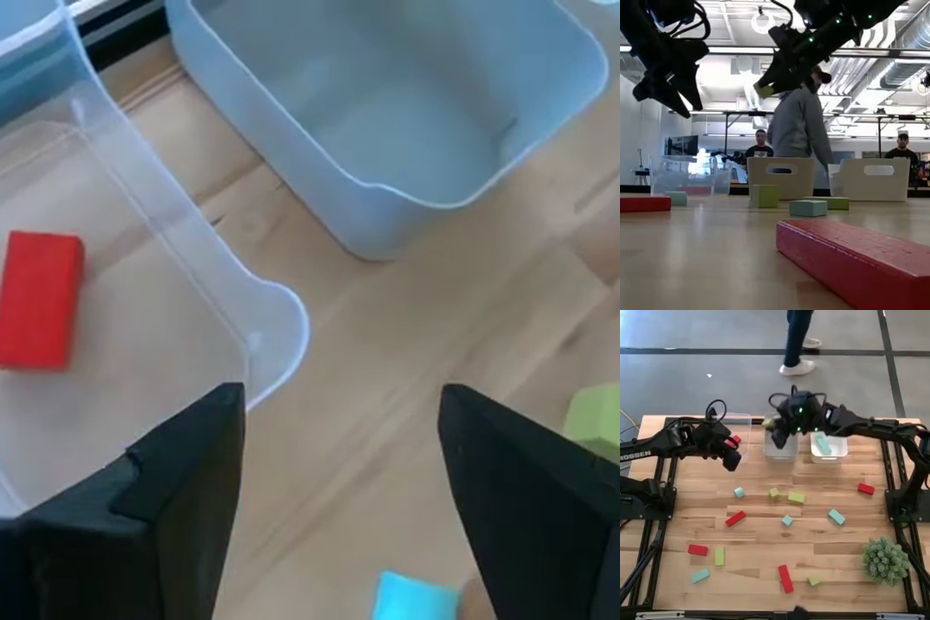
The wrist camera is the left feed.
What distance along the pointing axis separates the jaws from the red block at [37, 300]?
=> approx. 0.136 m
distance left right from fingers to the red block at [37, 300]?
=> 0.127 m to the left
